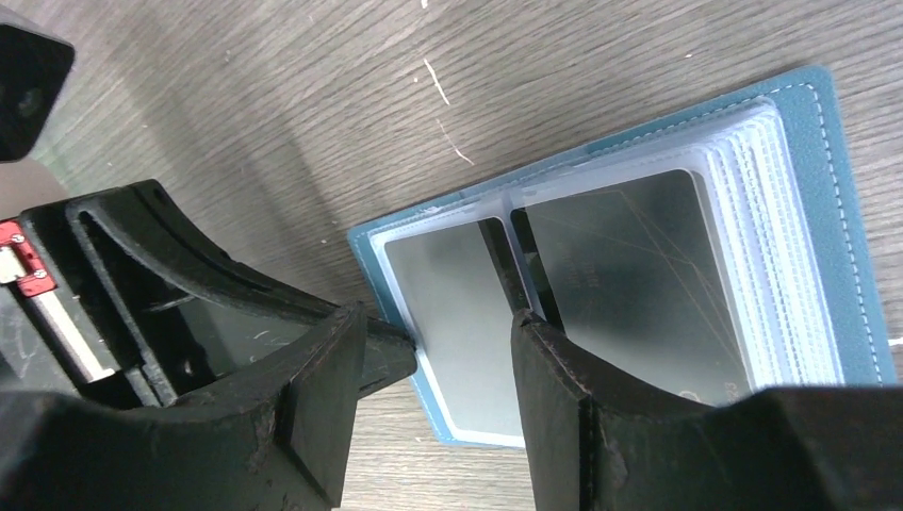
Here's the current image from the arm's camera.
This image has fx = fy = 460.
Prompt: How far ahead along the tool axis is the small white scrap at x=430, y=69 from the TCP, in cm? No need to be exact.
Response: 7

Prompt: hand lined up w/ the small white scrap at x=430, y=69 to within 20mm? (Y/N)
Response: N

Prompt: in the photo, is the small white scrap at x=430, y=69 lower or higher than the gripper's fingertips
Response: higher

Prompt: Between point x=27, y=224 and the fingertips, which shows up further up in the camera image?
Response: point x=27, y=224

